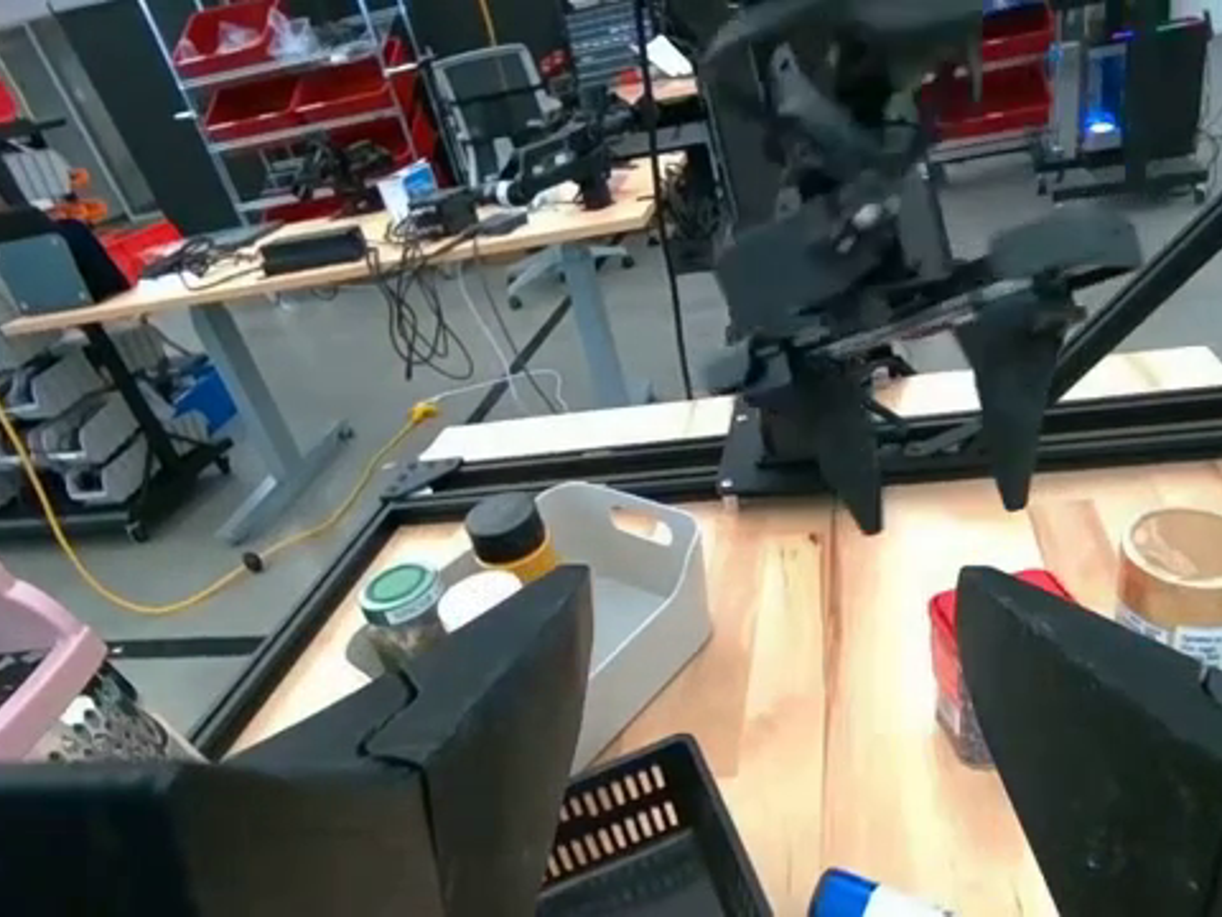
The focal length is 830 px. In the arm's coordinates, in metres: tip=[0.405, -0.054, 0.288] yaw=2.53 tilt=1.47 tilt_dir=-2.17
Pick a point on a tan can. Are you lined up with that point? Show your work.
Tan can: at (1192, 584)
Where the gripper would land if lowered straight down: below the image
Error right in the image ≈ 0.174 m
Error up in the image ≈ 0.201 m
Image right, in the arm's axes = (cos(yaw), sin(yaw)) = (cos(2.53), sin(2.53)) = (-0.819, 0.574)
Image up, in the arm's axes = (-sin(yaw), cos(yaw)) = (-0.574, -0.819)
Move = error right × image right + error up × image up = 0.174 × (-0.819, 0.574) + 0.201 × (-0.574, -0.819) = (-0.258, -0.065) m
Goal = tip + move = (0.405, -0.054) + (-0.258, -0.065) = (0.147, -0.119) m
Length of the move = √((-0.258)² + (-0.065)²) = 0.266 m
Lined up (within 0.02 m)? 0.266 ≥ 0.02, so no
